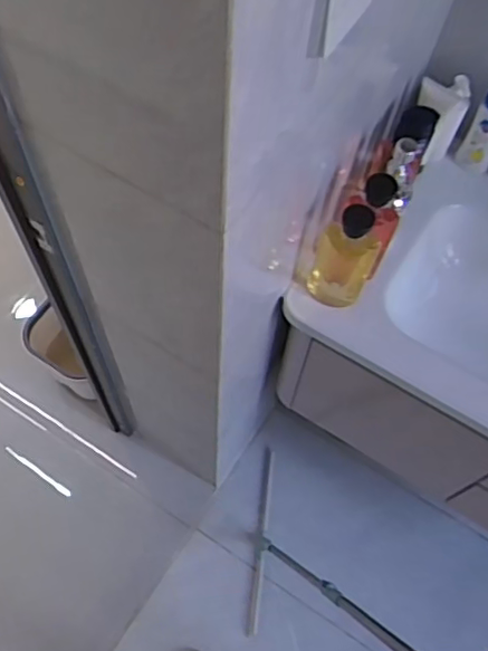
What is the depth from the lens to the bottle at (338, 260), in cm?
98.3
